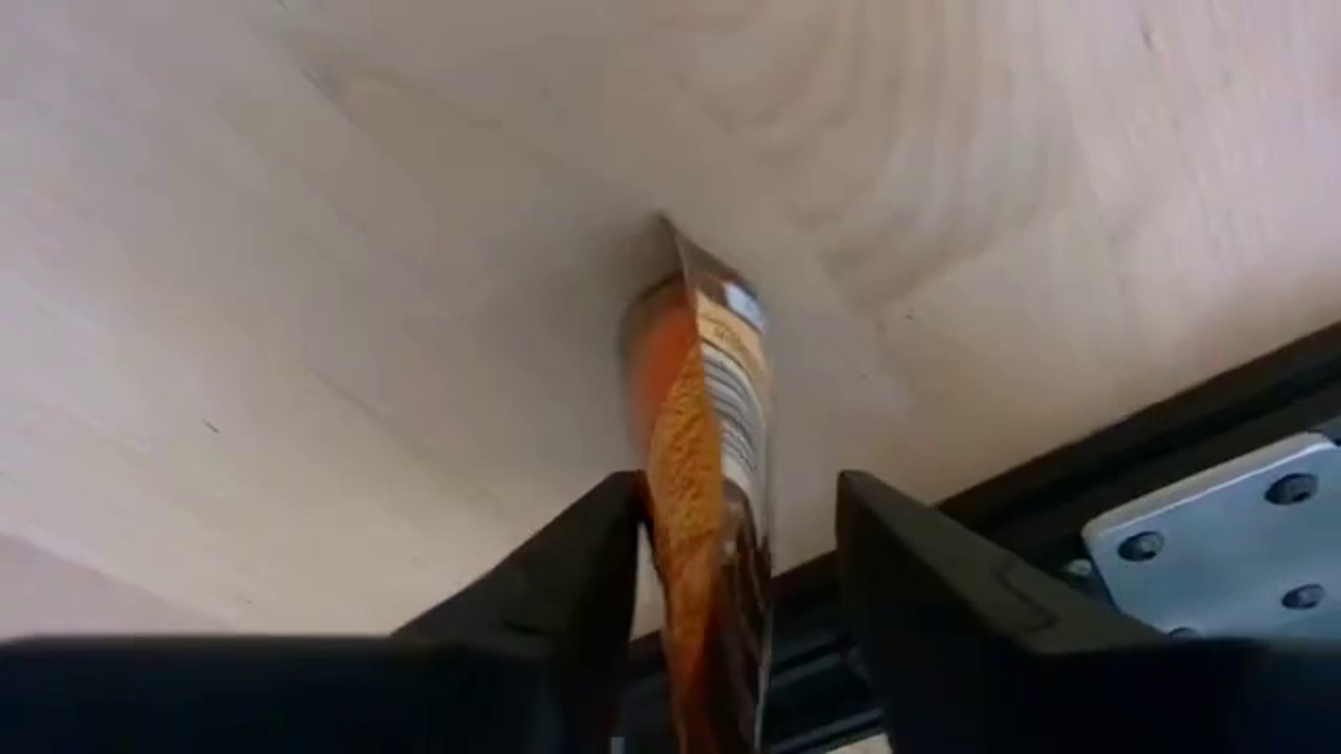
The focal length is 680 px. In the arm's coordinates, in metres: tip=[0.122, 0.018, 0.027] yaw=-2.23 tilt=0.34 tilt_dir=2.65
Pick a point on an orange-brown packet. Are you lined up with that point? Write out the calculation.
Orange-brown packet: at (702, 398)
Going straight down, the gripper lands at: (715, 358)
Offset right in the picture ≈ -0.007 m
Offset up in the picture ≈ 0.021 m (as if seen from straight overhead; perspective puts the point's pixel below the landing spot)
Picture right, in the arm's axes = (cos(yaw), sin(yaw)) = (cos(-2.23), sin(-2.23)) = (-0.612, -0.790)
Picture up, in the arm's axes = (-sin(yaw), cos(yaw)) = (0.790, -0.612)
Move = offset right · picture right + offset up · picture up = -0.007 · (-0.612, -0.790) + 0.021 · (0.790, -0.612) = (0.021, -0.007) m
Target = tip + move = (0.122, 0.018) + (0.021, -0.007) = (0.143, 0.011) m
Distance to move = √(0.021² + (-0.007)²) = 0.022 m
Lined up (within 0.02 m)? 0.022 ≥ 0.02, so no
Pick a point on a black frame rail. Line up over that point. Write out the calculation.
Black frame rail: at (1128, 453)
Going straight down, the gripper lands at: (715, 358)
Offset right in the picture ≈ 0.094 m
Offset up in the picture ≈ -0.026 m
Picture right, in the arm's axes = (cos(yaw), sin(yaw)) = (cos(-2.23), sin(-2.23)) = (-0.612, -0.790)
Picture up, in the arm's axes = (-sin(yaw), cos(yaw)) = (0.790, -0.612)
Move = offset right · picture right + offset up · picture up = 0.094 · (-0.612, -0.790) + (-0.026) · (0.790, -0.612) = (-0.078, -0.058) m
Target = tip + move = (0.122, 0.018) + (-0.078, -0.058) = (0.044, -0.040) m
Distance to move = √((-0.078)² + (-0.058)²) = 0.097 m
Lined up before moving (within 0.02 m)? 0.097 ≥ 0.02, so no
